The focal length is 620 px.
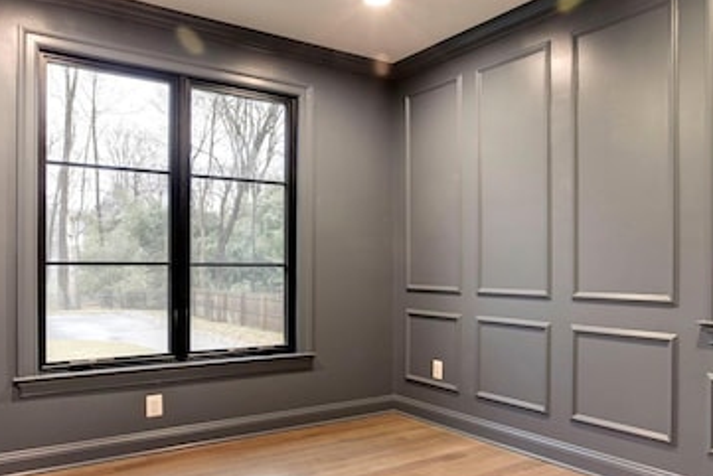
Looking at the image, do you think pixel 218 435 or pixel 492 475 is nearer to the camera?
pixel 492 475

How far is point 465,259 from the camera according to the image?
13.4ft

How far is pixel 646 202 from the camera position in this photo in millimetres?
3008

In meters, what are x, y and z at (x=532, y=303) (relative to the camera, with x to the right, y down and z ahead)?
(1.04, 0.39, 3.61)

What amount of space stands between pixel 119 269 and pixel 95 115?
0.89 m

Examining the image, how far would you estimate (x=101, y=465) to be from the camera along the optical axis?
3.43 meters

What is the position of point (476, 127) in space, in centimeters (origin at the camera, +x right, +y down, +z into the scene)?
(79, -71, 402)

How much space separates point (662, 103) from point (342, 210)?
2236mm

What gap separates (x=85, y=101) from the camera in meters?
3.62

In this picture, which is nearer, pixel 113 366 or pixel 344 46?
pixel 113 366

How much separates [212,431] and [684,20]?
135 inches

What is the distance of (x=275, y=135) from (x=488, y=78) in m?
1.46

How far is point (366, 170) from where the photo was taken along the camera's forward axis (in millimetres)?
4604

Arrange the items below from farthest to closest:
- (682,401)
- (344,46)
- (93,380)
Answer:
(344,46) → (93,380) → (682,401)

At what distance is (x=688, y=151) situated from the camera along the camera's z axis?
2.84m

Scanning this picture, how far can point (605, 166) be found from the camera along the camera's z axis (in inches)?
127

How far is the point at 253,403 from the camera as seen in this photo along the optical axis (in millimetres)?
4030

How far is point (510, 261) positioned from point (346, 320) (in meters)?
1.32

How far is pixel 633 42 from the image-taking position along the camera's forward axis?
10.2 feet

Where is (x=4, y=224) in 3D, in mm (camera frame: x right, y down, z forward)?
(-1810, -66, 3298)

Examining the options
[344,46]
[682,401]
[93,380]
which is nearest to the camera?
[682,401]

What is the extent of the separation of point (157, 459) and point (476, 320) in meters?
2.10

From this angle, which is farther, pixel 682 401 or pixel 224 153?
pixel 224 153
